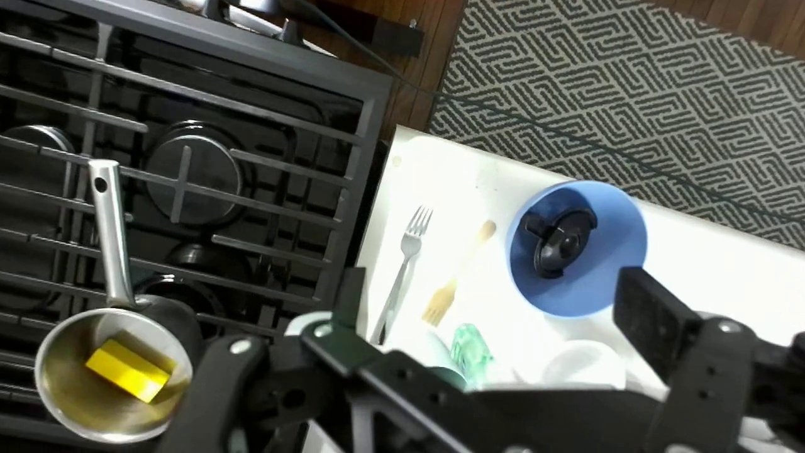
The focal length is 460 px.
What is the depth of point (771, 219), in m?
1.741
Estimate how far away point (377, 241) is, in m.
0.589
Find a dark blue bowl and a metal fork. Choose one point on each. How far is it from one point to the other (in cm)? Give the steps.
Dark blue bowl: at (577, 294), depth ≈ 59.9 cm
Metal fork: at (417, 225), depth ≈ 59.2 cm
Gap in the image plane ≈ 22.5 cm
Depth gap = 59.9 - 59.2 = 0.7 cm
Total distance = sqrt(gap in the image plane^2 + depth gap^2) = sqrt(22.5^2 + 0.7^2) = 22.5 cm
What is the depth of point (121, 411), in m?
0.520
